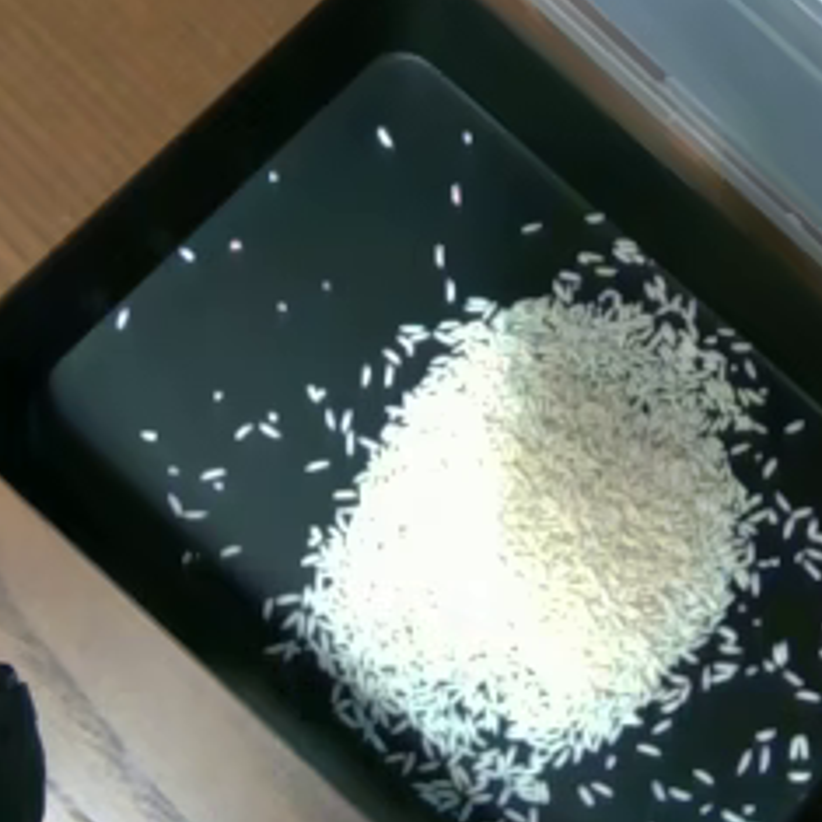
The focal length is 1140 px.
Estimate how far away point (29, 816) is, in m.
0.101
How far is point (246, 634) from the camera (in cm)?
32.3
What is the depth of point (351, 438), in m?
0.339
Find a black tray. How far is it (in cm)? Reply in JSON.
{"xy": [96, 417], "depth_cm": 33.2}
